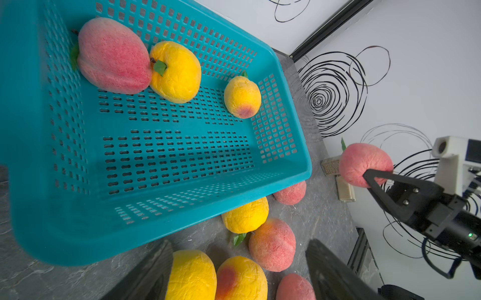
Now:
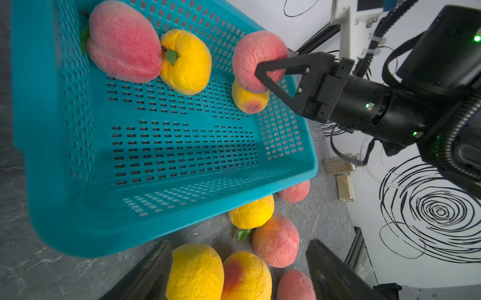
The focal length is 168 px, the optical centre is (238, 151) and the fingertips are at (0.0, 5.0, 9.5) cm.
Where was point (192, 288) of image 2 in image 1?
[183, 294]
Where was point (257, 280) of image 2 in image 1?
[251, 285]
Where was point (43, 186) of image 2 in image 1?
[26, 199]
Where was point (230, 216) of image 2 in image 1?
[224, 221]
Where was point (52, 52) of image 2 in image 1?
[37, 70]
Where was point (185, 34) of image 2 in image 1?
[173, 45]
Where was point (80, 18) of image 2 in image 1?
[70, 35]
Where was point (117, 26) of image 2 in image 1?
[105, 42]
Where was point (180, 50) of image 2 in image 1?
[168, 61]
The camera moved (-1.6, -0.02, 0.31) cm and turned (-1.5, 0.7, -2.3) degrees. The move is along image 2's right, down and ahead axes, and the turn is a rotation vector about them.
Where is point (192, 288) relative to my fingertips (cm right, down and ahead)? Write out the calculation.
Same point in image 1: (183, 294)
Lens distortion: small
Corrected for the turn = (183, 294) rotated by (1.5, -0.7, 2.3) degrees = (176, 285)
Shift in x = 176 - 192 = -16 px
Pixels from centre = 176 - 238 = -62 px
Depth = (focal length × move right - pixels from centre × move ahead) / shift = (168 × (-1.6) - (-62) × 0.31) / (-16) = (-268.8 - (-19.22)) / (-16) = -249.58 / (-16) = 15.6 cm
Right of the camera ≈ -4.3 cm
Down from the camera ≈ 11.9 cm
Offset = (right, down, depth) - fingertips = (-4.3, 11.9, 15.6) - (0.0, 5.0, 9.5) = (-4.3, 6.9, 6.1) cm
Between the fingers? no
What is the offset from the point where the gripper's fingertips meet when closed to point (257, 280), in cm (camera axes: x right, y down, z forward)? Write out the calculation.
Same point in image 1: (251, 285)
Lens distortion: small
Corrected for the turn = (251, 285) rotated by (1.5, -0.7, 2.3) degrees = (244, 278)
Shift in x = 244 - 257 = -13 px
Pixels from centre = 244 - 238 = 6 px
Depth = (focal length × move right - pixels from centre × move ahead) / shift = (168 × (-1.6) - 6 × 0.31) / (-13) = (-268.8 - 1.86) / (-13) = -270.66 / (-13) = 20.8 cm
Right of the camera ≈ 2.3 cm
Down from the camera ≈ 15.0 cm
Offset = (right, down, depth) - fingertips = (2.3, 15.0, 20.8) - (0.0, 5.0, 9.5) = (2.3, 10.0, 11.3) cm
Between the fingers? no
